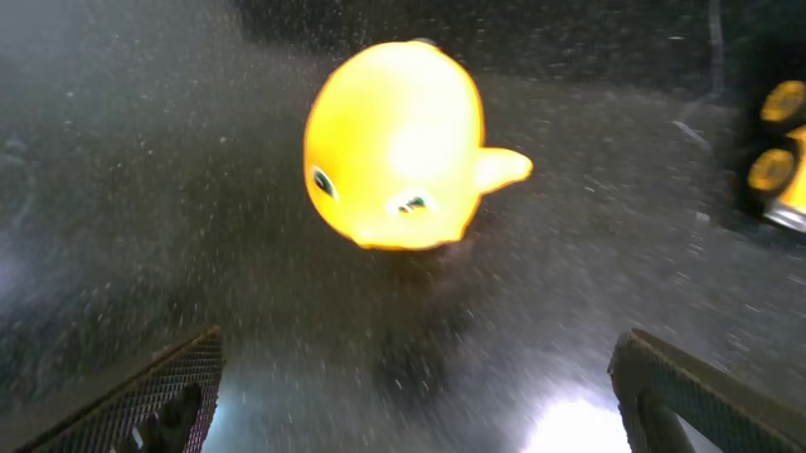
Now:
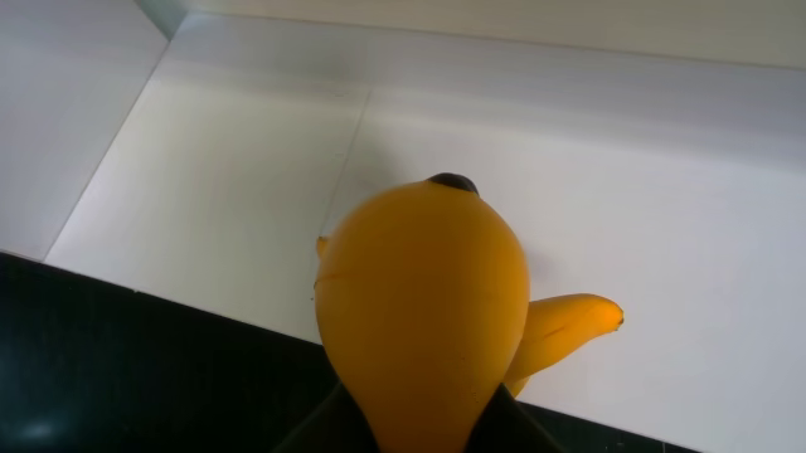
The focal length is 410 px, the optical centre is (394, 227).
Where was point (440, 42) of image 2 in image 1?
out of view
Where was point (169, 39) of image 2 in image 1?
out of view
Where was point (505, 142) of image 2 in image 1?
out of view
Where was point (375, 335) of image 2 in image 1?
moved
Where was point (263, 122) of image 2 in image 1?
out of view
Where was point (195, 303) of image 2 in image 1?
out of view
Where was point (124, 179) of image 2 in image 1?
out of view
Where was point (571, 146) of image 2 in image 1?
out of view
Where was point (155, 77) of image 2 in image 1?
out of view
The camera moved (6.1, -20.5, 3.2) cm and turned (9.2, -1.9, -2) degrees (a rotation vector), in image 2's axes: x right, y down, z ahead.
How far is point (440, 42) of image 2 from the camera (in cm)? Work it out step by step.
Same point in image 1: out of view, so can't triangulate
Depth ≈ 25.0 cm
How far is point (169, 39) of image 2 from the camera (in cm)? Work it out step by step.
Same point in image 1: out of view, so can't triangulate
Depth ≈ 29.2 cm
